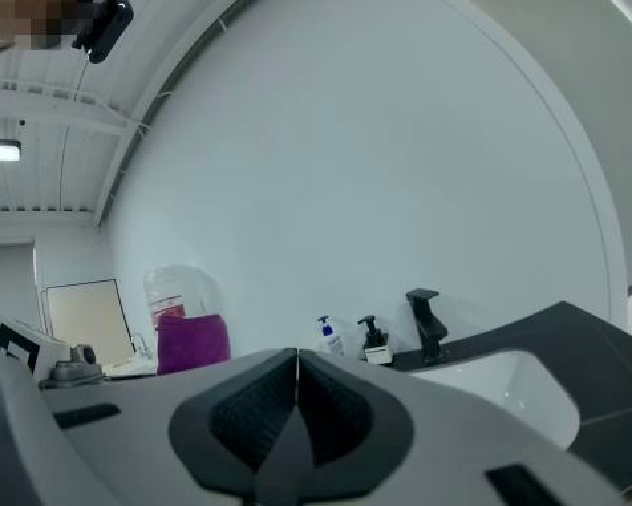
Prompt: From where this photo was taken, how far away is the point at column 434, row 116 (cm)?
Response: about 48.3 cm

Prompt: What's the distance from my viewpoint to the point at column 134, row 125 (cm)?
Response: about 113.2 cm

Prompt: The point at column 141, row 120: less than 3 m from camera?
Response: yes

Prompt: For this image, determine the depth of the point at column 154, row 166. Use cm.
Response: about 114.2 cm

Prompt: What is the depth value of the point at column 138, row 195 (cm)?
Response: about 128.1 cm

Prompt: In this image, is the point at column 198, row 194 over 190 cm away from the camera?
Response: no

